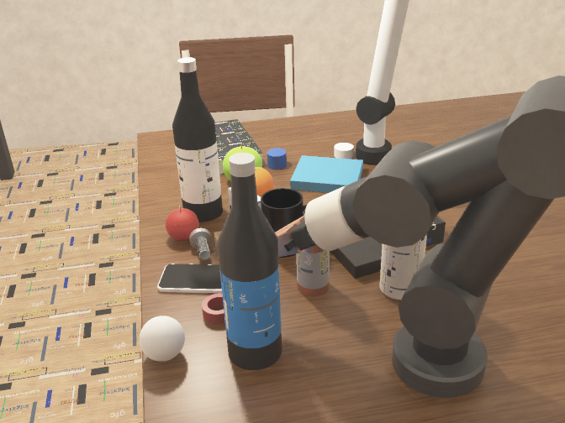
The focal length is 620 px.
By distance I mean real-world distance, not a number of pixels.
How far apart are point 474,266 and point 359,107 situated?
0.679 metres

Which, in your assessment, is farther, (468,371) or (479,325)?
(479,325)

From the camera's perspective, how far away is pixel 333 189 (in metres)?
1.252

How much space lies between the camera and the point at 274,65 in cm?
234.1

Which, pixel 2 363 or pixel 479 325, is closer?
pixel 479 325

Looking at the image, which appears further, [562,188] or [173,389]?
[173,389]

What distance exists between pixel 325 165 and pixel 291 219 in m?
0.313

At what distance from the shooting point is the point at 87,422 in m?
1.848

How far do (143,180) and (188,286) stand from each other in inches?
16.15

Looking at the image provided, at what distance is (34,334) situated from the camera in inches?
86.21

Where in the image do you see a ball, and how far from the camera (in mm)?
(161, 338), 828 mm

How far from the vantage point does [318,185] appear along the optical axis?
1.255 m

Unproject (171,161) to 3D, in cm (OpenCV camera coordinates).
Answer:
(-25.2, -11.3, 140.5)

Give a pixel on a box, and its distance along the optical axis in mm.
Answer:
(324,174), 1283 mm

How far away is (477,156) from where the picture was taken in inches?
25.38

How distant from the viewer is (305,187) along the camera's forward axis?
1.264 m

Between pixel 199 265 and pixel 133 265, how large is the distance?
5.141 ft

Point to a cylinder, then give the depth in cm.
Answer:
(343, 150), 137.8 cm

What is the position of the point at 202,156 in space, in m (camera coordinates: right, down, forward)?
(-0.143, -0.098, 1.109)

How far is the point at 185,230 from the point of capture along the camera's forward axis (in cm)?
109.3

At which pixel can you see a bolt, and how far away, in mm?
[201, 242], 1068 mm
